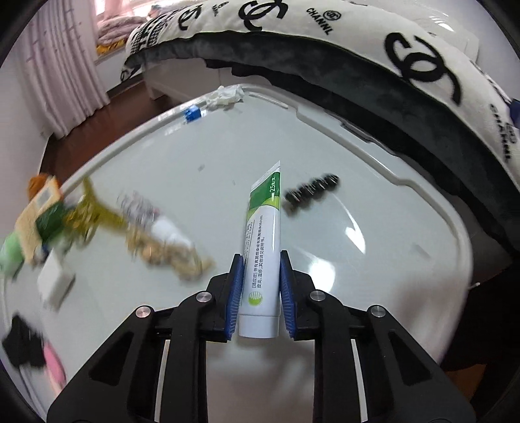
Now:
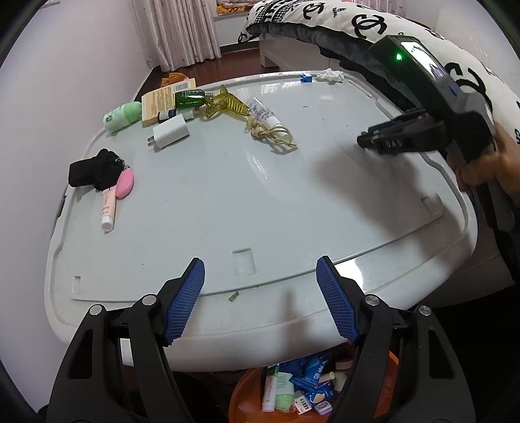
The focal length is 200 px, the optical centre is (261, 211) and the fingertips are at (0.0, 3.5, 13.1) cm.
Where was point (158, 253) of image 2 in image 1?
out of view
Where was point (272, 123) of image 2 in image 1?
[163, 234]
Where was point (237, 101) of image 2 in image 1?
[104, 205]
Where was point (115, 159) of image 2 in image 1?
[29, 335]
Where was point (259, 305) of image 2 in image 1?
out of view
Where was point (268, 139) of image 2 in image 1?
[168, 261]
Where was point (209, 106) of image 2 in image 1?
[76, 223]
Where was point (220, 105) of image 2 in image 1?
[90, 216]
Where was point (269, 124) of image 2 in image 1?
[159, 237]
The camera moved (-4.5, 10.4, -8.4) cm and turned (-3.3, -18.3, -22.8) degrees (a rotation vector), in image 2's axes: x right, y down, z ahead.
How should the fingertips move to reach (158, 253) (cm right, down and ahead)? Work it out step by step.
In image 1: out of view, so can't triangulate
Estimated depth ≈ 18.0 cm
Right of the camera ≈ -10.5 cm
Down from the camera ≈ 4.2 cm
From the fingertips = (right, down, depth) − fingertips = (-10.5, 4.2, 18.0) − (0.0, 3.5, 13.1) = (-10.5, 0.7, 4.9) cm
Between the fingers? no
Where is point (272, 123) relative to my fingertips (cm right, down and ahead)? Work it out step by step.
In image 1: (163, 234)
Lens distortion: too large to triangulate
Estimated depth ≈ 25.0 cm
Right of the camera ≈ 1.4 cm
Down from the camera ≈ -11.8 cm
From the fingertips = (right, down, depth) − fingertips = (1.4, -11.8, 25.0) − (0.0, 3.5, 13.1) = (1.4, -15.3, 11.9) cm
Between the fingers? no
